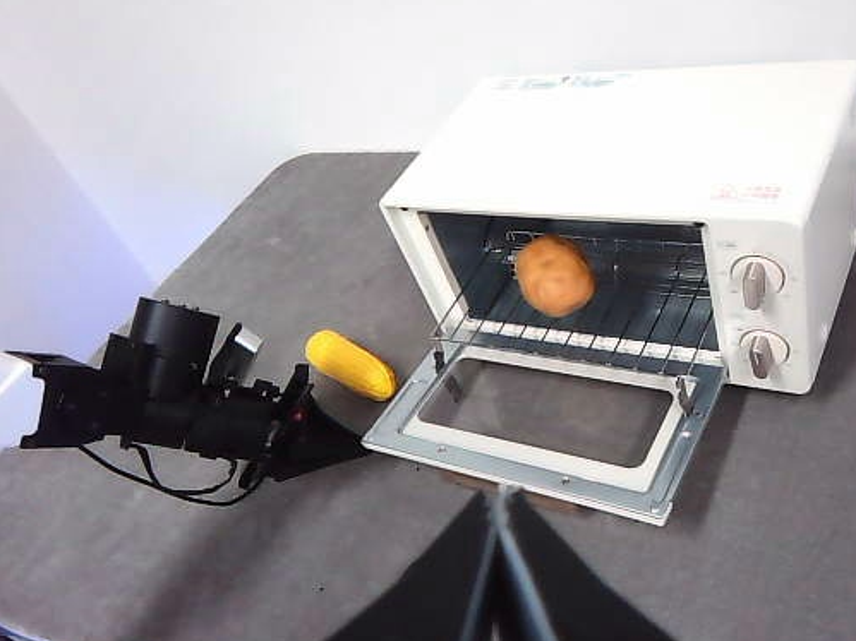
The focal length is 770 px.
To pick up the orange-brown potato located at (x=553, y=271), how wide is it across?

Around 6cm, I'd say.

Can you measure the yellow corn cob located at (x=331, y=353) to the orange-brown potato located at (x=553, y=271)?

Approximately 29cm.

